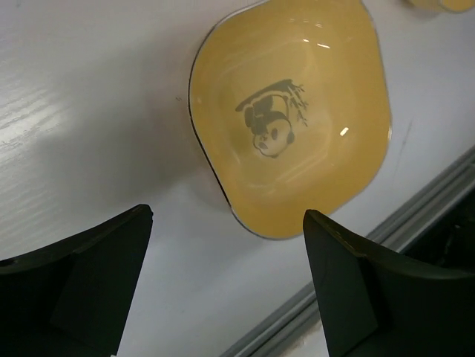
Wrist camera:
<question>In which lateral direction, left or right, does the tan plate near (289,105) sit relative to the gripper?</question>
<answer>To center on the tan plate near (289,105), the arm must translate right.</answer>
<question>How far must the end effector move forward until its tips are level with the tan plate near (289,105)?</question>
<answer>Counting only the direction the gripper points, the tan plate near (289,105) is ahead of the jaw tips by 3.8 in.</answer>
